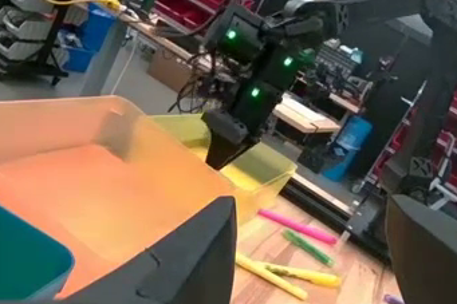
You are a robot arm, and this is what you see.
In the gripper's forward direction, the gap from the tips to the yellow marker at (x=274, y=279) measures 319 millimetres.
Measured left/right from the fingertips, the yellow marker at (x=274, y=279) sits 13 millimetres to the left.
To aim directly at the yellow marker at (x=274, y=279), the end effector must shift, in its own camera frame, down.
